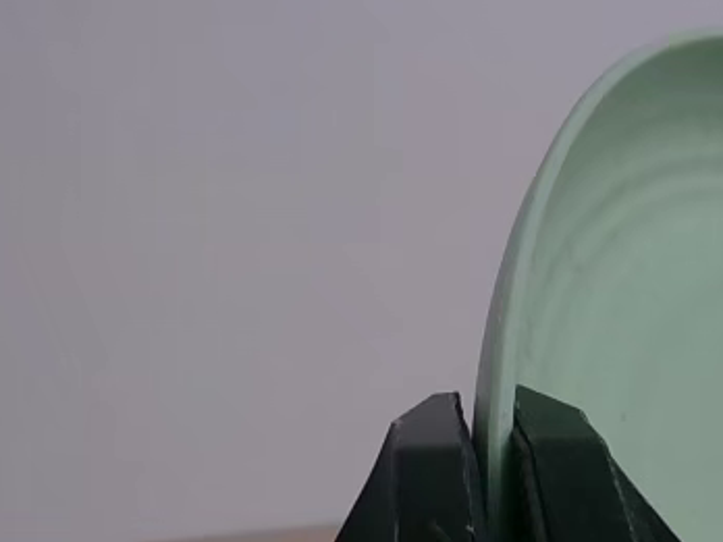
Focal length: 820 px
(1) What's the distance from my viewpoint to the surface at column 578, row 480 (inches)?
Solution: Around 2.8 inches.
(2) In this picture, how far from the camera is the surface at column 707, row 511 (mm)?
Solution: Somewhere near 126 millimetres.
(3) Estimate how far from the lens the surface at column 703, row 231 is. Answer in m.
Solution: Somewhere near 0.151 metres.
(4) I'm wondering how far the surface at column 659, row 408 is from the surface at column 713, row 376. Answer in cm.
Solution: That's roughly 1.7 centimetres.
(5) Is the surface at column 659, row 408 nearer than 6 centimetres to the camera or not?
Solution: no
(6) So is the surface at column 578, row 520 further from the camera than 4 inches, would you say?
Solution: no
